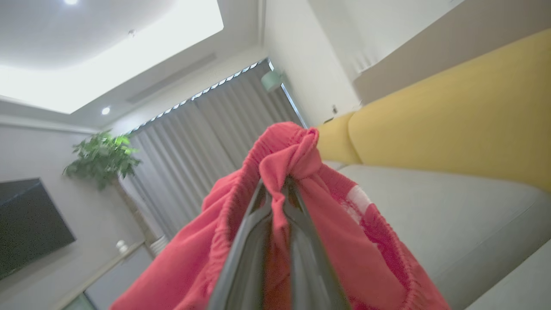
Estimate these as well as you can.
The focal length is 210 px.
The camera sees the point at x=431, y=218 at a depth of 0.59m.
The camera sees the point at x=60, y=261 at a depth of 1.81m.
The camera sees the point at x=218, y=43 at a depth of 2.96m.
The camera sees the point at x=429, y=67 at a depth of 1.03m.
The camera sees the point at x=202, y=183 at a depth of 3.53m.
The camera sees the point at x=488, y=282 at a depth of 0.43m.
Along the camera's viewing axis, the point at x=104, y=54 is 2.11m out.
